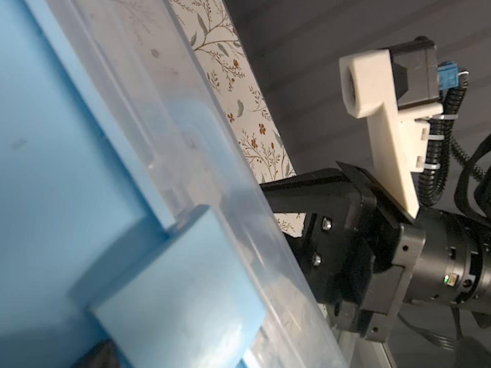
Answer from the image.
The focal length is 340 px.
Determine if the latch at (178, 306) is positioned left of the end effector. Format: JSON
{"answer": true}

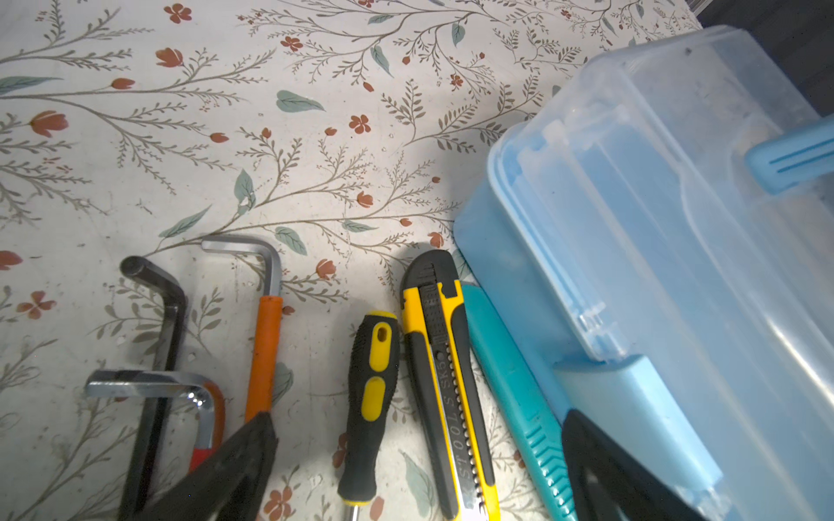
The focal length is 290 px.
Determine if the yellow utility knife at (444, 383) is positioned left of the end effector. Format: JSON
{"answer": false}

